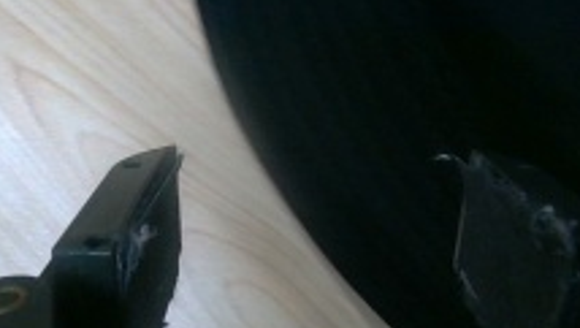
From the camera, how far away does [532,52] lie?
0.612 feet

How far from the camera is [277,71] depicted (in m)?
0.188

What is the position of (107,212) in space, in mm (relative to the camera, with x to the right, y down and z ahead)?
(-25, 7, 80)

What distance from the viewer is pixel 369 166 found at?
186 millimetres

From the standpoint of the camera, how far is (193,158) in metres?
0.190

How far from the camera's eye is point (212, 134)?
0.191 meters

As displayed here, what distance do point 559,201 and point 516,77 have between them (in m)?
0.114

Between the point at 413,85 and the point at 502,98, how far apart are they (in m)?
0.029

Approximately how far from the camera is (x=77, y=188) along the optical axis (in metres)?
0.187

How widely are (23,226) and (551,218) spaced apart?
0.160 meters

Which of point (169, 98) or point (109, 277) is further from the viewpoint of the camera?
point (169, 98)

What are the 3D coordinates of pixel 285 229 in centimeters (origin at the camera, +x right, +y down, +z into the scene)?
(-0.1, 2.1, 18.9)

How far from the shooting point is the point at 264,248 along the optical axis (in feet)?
0.617

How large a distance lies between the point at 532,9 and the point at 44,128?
0.160 metres

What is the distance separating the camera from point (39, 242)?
0.184 m

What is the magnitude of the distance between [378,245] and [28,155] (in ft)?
0.379

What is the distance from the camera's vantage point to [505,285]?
0.088m

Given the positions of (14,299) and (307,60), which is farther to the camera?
(307,60)

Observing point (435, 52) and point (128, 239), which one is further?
point (435, 52)

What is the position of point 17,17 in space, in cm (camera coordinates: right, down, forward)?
(-9.1, -4.9, 19.1)

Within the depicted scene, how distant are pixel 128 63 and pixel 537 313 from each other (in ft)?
0.497
